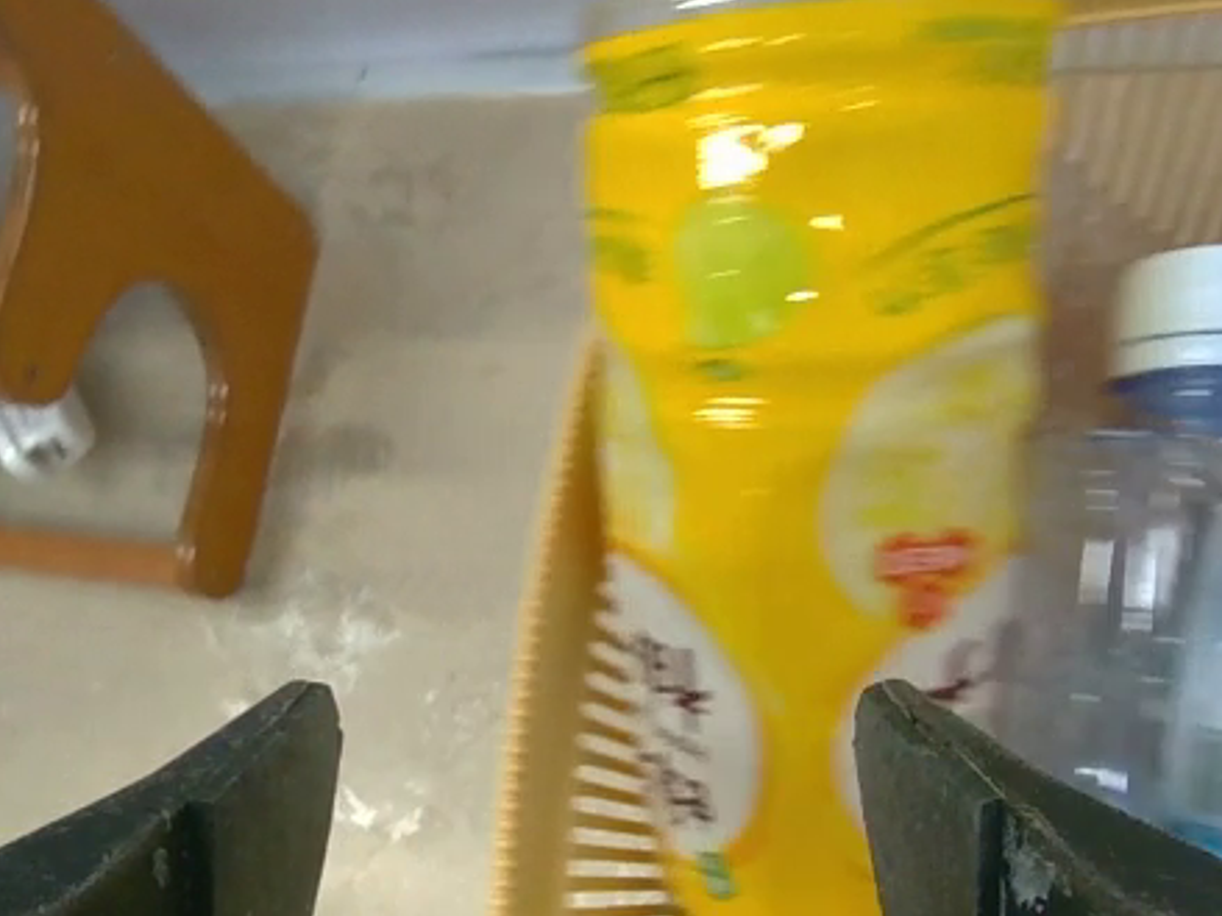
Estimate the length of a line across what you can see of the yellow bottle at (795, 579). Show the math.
Physical span ≈ 5.8 cm
Endpoints: (611, 579), (1003, 579)
Span in the image = 1003 - 611 = 392 px
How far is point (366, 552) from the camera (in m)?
0.543
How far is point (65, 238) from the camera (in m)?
0.424
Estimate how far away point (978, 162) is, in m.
0.157
